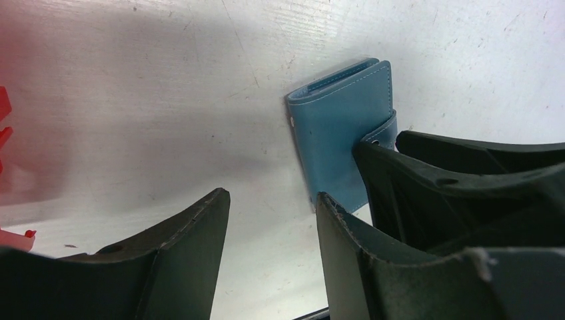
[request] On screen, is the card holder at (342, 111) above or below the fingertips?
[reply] above
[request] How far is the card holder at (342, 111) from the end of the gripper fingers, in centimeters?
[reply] 7.3
